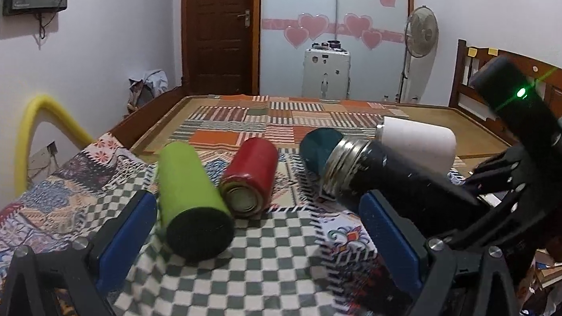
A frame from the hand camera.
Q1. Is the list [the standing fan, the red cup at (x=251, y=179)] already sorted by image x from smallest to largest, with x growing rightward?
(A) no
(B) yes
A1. (A)

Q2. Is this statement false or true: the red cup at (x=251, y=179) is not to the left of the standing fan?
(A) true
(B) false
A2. (B)

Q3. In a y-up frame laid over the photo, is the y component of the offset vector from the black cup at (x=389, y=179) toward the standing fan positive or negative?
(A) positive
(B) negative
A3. (A)

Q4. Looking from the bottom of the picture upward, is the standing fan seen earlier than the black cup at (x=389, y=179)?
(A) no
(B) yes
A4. (A)

